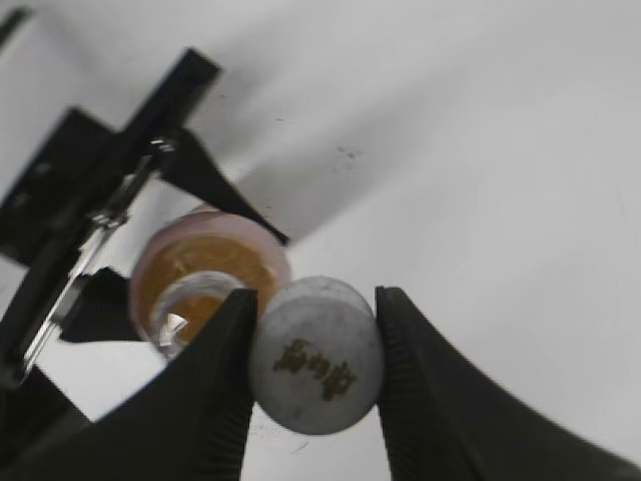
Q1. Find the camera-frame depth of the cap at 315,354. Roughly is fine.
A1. Estimated at 0.10 m.

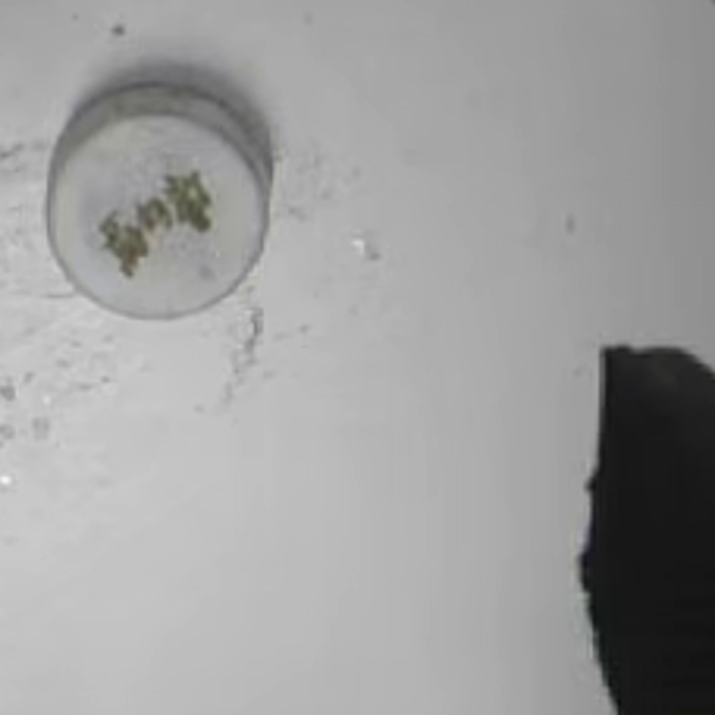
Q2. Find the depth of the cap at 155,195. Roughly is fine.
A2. Estimated at 0.20 m.

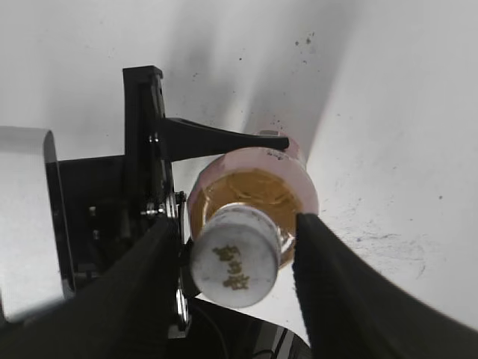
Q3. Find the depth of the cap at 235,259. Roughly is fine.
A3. Estimated at 0.12 m.

